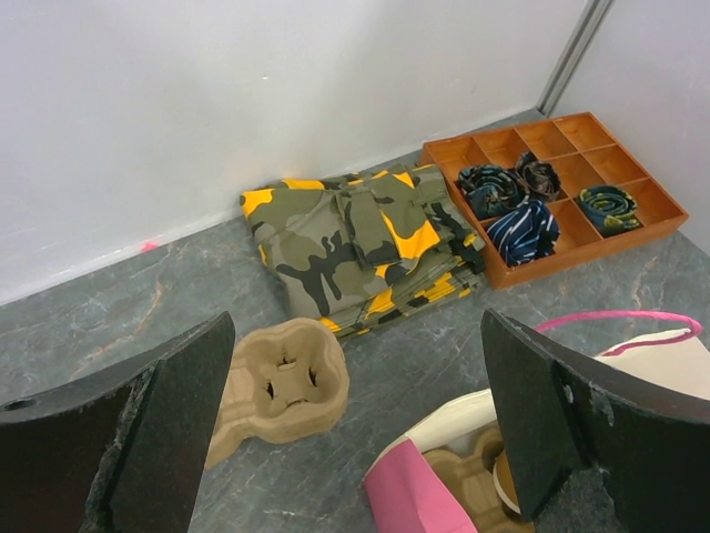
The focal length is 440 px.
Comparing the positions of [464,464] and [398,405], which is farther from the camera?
[398,405]

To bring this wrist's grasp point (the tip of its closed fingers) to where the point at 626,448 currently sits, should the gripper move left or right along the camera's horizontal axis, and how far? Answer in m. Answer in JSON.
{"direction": "right", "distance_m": 0.044}

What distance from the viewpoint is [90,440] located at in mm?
72

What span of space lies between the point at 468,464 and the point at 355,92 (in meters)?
0.490

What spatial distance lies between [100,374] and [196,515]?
424 mm

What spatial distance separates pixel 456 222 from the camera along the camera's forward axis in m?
0.609

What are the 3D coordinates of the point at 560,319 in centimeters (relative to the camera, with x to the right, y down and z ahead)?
(27.6, 7.1, 59.9)

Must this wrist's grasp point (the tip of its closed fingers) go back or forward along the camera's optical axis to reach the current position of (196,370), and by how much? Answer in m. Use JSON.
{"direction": "back", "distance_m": 0.032}

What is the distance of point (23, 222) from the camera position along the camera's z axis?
486mm

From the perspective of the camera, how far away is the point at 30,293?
0.545m

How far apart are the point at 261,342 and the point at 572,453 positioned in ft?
1.250

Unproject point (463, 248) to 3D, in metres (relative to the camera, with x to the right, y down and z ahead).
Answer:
(0.139, -0.027, 0.595)

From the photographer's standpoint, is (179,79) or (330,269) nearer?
(179,79)

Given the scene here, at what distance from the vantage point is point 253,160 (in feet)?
1.968

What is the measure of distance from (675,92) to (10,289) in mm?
996

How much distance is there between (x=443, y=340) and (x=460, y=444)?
0.427 ft

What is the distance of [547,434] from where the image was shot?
0.323 ft

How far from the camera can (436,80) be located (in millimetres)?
672

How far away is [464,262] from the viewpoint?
0.601m

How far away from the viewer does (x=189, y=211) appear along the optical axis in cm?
60.5

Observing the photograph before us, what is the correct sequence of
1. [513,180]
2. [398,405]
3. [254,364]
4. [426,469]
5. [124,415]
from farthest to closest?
1. [513,180]
2. [398,405]
3. [254,364]
4. [426,469]
5. [124,415]

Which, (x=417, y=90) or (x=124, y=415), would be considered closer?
(x=124, y=415)

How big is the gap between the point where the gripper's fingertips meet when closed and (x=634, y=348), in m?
0.225

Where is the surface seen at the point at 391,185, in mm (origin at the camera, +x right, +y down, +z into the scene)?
(44, -122, 647)

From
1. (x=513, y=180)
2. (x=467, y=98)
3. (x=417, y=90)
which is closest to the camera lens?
(x=513, y=180)

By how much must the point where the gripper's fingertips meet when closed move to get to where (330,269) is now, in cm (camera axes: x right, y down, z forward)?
(-3.9, -1.7, 41.3)

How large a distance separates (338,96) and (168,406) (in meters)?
0.561
